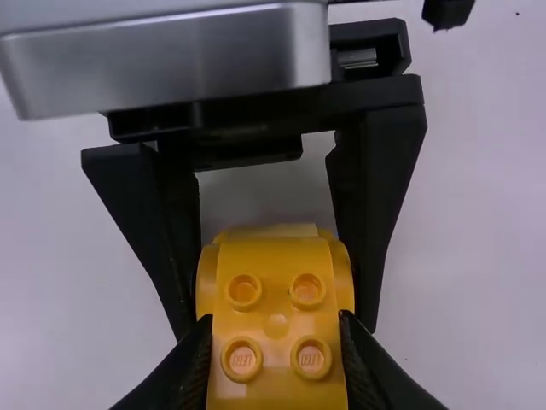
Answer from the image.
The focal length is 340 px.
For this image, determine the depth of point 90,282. 0.145 m
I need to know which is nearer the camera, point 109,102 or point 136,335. point 109,102
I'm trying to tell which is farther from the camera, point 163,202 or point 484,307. point 484,307
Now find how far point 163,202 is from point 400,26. 0.085 m
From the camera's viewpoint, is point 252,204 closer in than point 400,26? no
